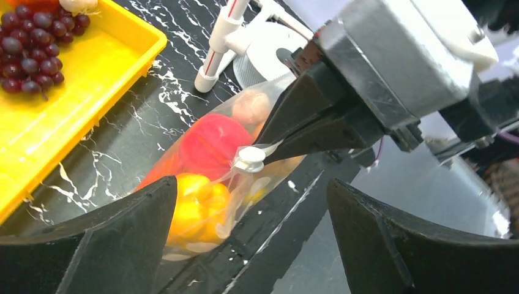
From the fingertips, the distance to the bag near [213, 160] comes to 8.6 centimeters.
